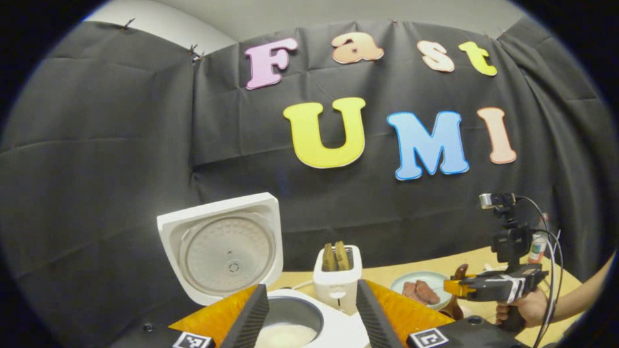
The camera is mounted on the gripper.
Input: How far into the scene is the surface at [205, 217], counting from the camera?
A) 66.7 centimeters
B) 260.4 centimeters
C) 131.8 centimeters
D) 33.8 centimeters
Output: D) 33.8 centimeters
Input: Let me know whether the surface at [377, 217] is farther from the camera than 50 centimeters.
A) Yes
B) No
Output: A) Yes
Input: Calculate the distance from the surface at [298, 331] to the surface at [224, 213].
A) 72.6 centimeters
B) 38.1 centimeters
Output: B) 38.1 centimeters
Input: Find the distance between the surface at [205, 217] and the surface at [261, 216].
A) 12.2 centimeters
B) 25.2 centimeters
C) 2.8 centimeters
D) 5.9 centimeters
Output: A) 12.2 centimeters
Input: Distance from the surface at [377, 217] to the surface at [257, 49]?
A) 509.2 centimeters
B) 54.2 centimeters
C) 114.4 centimeters
D) 241.3 centimeters
Output: C) 114.4 centimeters
Input: Does the surface at [298, 331] or the surface at [340, 77] sit farther from the camera?
A) the surface at [298, 331]
B) the surface at [340, 77]
Output: B) the surface at [340, 77]
Input: which one is more distant the surface at [261, 216] or the surface at [224, 213]
A) the surface at [261, 216]
B) the surface at [224, 213]
Output: A) the surface at [261, 216]
Input: Tell me the distance between the camera and the surface at [257, 49].
A) 47.8 centimeters
B) 94.8 centimeters
Output: B) 94.8 centimeters
